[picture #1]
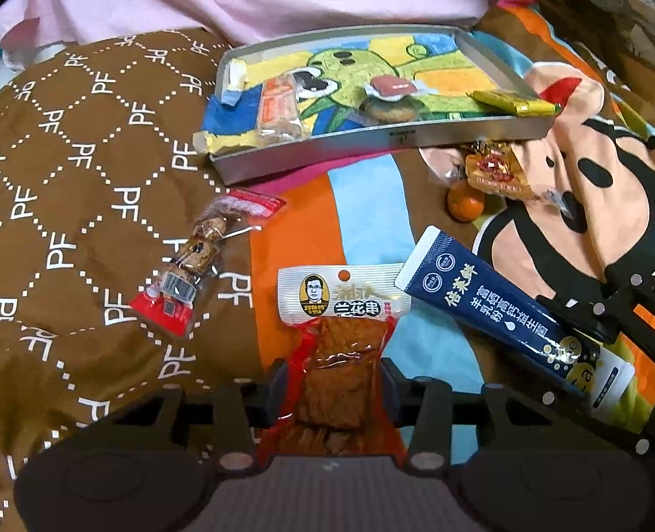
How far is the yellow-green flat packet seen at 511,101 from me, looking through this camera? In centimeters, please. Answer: 25 cm
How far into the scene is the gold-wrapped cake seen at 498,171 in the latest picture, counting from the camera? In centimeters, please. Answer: 26 cm
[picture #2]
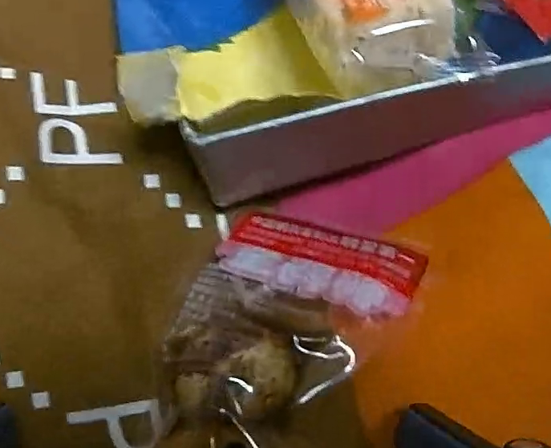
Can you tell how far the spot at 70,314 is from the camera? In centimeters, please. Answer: 15 cm
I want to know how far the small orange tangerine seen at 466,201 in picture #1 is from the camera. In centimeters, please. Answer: 26 cm
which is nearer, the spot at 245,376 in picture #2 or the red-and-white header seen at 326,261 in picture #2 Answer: the spot at 245,376 in picture #2
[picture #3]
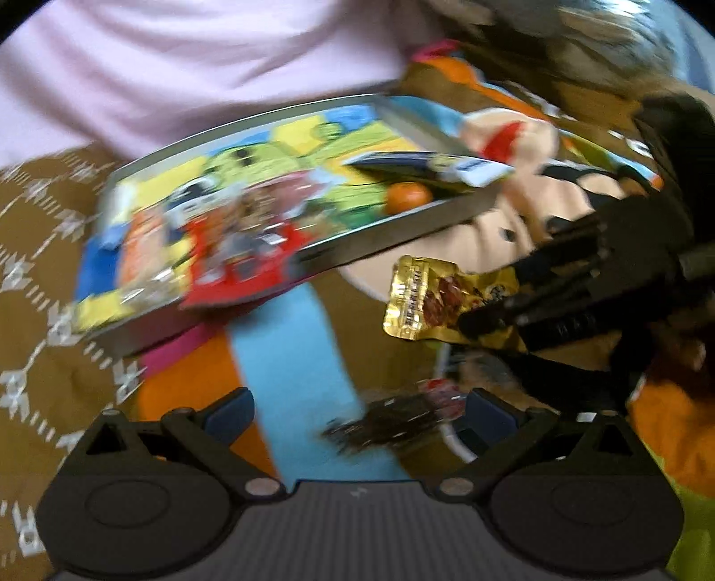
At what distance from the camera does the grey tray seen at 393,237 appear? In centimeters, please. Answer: 24 cm
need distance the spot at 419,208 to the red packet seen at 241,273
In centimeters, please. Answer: 13 cm
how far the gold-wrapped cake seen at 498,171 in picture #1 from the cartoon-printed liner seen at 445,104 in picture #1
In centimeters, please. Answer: 11 cm
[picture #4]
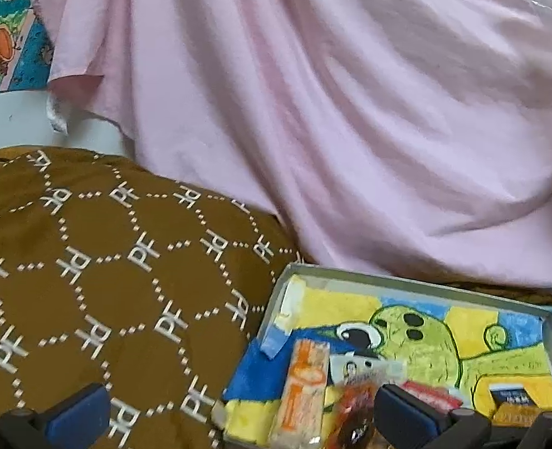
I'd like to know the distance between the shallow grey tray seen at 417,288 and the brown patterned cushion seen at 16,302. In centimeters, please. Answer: 43 cm
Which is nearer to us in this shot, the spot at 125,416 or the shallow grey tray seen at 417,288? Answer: the spot at 125,416
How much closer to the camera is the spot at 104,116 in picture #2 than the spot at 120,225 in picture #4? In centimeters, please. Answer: 20 cm
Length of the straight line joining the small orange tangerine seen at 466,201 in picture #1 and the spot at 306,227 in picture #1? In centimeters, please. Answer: 14 cm
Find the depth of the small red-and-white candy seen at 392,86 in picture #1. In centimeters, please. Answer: 28 cm
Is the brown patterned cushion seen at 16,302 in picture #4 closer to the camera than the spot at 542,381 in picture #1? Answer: no
